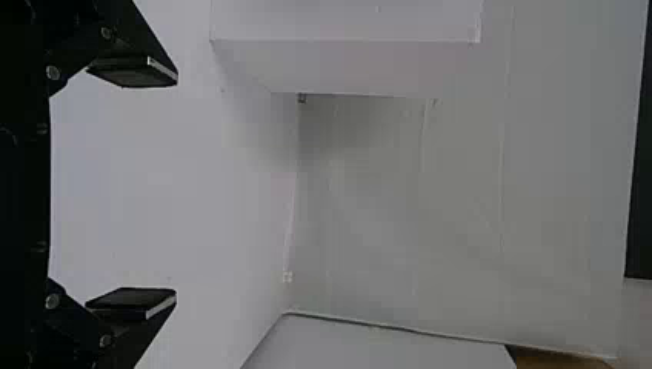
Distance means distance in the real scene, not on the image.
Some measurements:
### How far is the point at 332,168 located from the point at 363,309?
17.5 in

### How far is the point at 332,120 from where the picture was taken?
40.7 in

### Estimate the camera's range to the point at 632,168.
36.8 in

### How far is the point at 626,232 from where the picture was taken?
36.7 in

